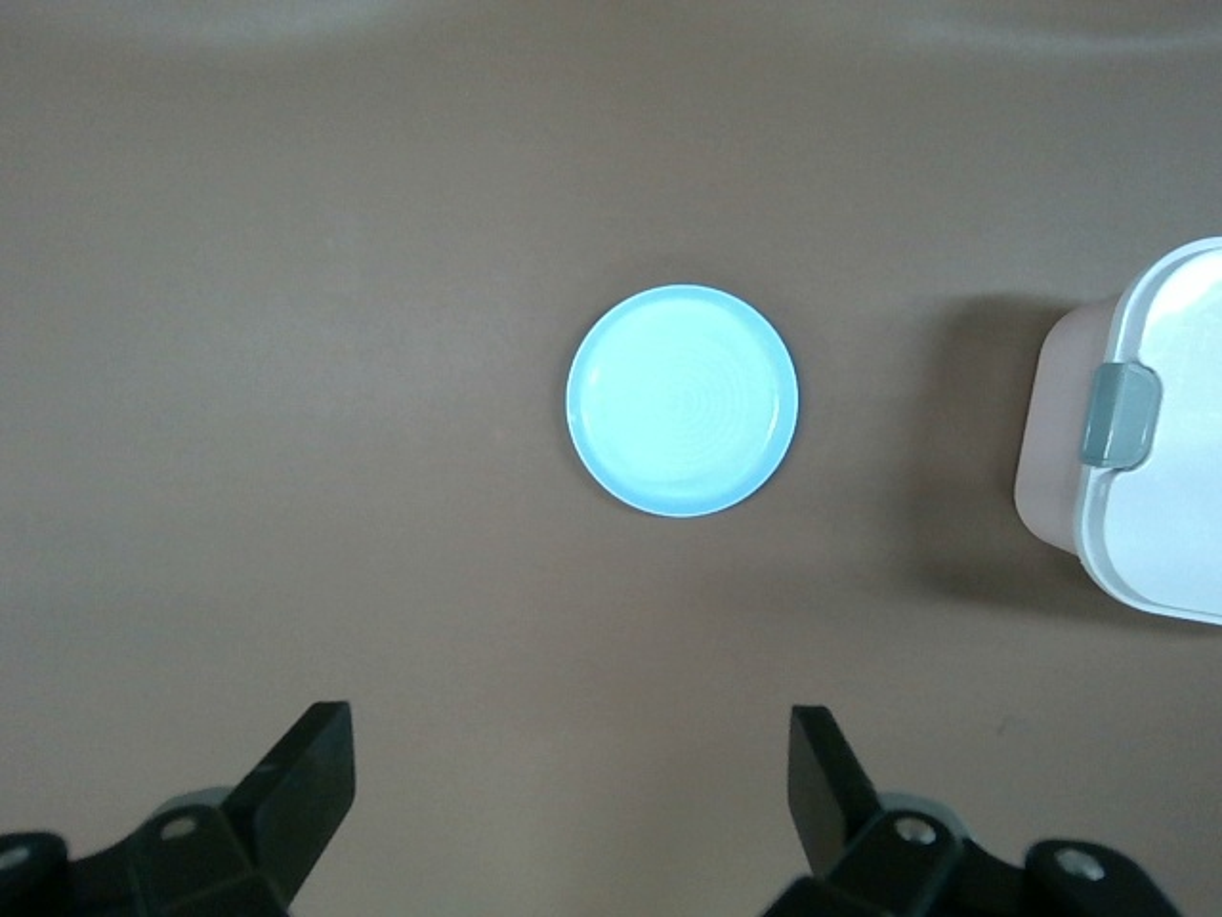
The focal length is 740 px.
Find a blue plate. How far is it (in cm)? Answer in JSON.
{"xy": [680, 377], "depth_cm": 60.7}
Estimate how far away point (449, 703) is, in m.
0.639
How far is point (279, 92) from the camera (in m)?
0.601
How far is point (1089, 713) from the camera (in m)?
0.627
